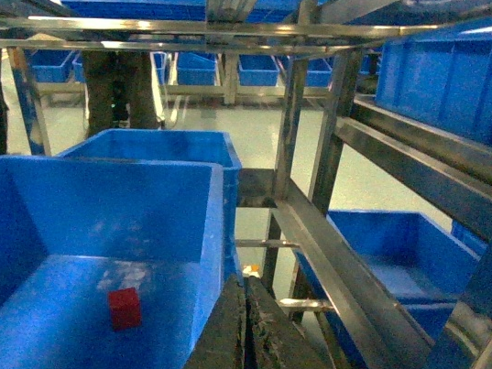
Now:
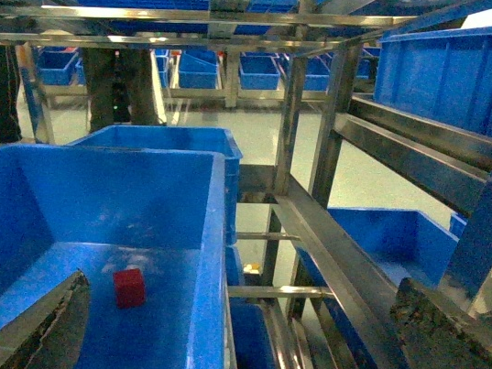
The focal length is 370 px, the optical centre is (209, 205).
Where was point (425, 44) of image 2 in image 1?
[429, 46]
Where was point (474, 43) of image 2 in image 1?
[480, 48]
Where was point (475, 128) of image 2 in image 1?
[479, 134]
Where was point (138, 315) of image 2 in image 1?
[135, 336]
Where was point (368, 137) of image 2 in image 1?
[370, 143]
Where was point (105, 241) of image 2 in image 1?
[101, 254]
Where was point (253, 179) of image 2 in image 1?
[252, 182]
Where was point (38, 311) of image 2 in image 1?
on the gripper
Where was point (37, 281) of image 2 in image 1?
[30, 299]
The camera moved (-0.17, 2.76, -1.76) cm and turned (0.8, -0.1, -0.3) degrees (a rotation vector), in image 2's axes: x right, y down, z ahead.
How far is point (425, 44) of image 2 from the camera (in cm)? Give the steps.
Match in image 1: (429, 46)
Lens distortion: small
Corrected for the turn = (429, 46) rotated by (-0.8, 0.1, 0.3) degrees = (429, 53)
Parallax in y = 53 - 44 = 9 px, too small to triangulate
Depth by eye ≈ 77.4 cm
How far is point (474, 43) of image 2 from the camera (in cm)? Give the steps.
Match in image 1: (480, 48)
Lens distortion: small
Corrected for the turn = (480, 48) rotated by (-0.8, 0.1, 0.3) degrees = (480, 55)
Parallax in y = 55 - 43 = 12 px
Pixels from centre = 55 - 205 = -150 px
Depth = (focal length · move down - pixels from centre · move ahead) / parallax = (370 · 2.76 - (-150) · (-1.76)) / 12 = (1021.2 - 264) / 12 = 757.2 / 12 = 63.1 cm
